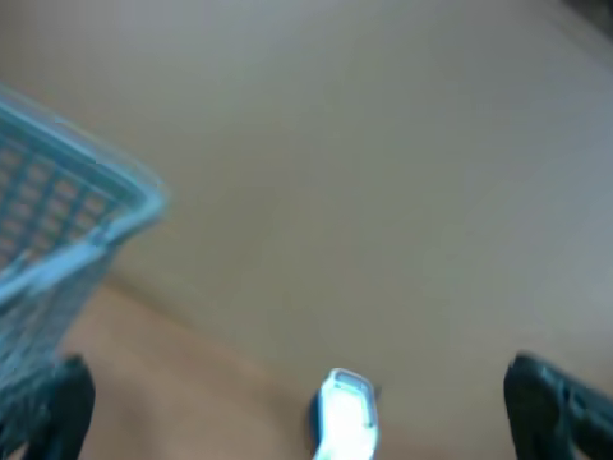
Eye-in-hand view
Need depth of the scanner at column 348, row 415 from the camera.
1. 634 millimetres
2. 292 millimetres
1

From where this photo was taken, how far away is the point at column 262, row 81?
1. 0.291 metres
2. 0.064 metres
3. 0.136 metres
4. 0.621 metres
4

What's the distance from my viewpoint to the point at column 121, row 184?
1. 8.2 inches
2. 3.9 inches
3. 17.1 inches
3

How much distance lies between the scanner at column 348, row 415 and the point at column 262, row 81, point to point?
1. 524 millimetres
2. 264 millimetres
1

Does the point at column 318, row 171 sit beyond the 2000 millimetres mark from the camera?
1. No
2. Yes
1

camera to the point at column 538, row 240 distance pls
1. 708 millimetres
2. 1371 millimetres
1

